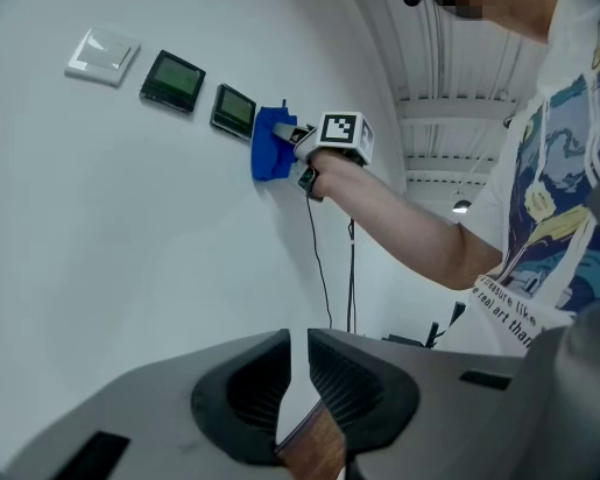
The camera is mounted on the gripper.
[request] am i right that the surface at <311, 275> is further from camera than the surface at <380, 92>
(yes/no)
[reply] no
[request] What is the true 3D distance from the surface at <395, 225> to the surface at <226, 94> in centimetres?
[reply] approximately 37.0 centimetres
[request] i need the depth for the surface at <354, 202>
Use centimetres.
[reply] approximately 27.6 centimetres
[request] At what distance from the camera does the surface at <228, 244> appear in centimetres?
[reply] approximately 30.1 centimetres
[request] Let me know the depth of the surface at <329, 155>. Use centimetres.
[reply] approximately 27.4 centimetres
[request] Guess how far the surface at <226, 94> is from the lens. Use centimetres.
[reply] approximately 25.1 centimetres
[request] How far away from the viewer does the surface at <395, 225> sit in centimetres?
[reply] approximately 25.8 centimetres
